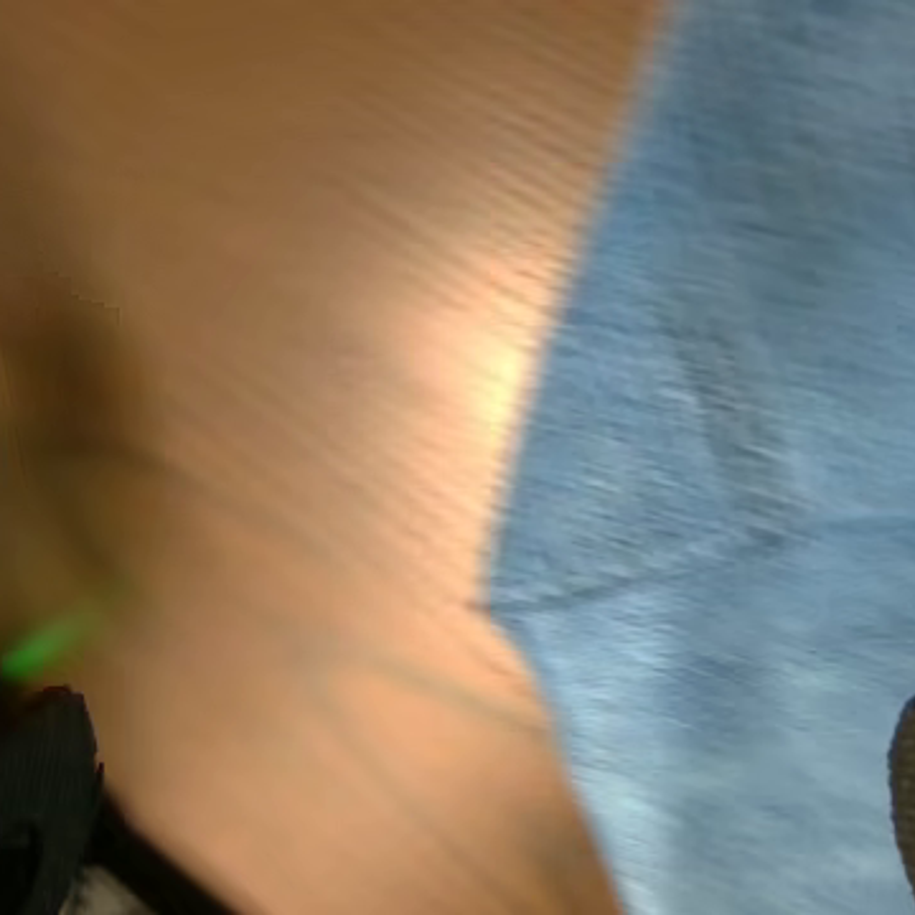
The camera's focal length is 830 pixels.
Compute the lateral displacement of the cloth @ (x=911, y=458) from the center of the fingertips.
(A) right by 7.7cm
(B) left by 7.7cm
(A)
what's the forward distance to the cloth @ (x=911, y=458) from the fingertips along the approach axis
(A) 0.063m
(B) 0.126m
(A)
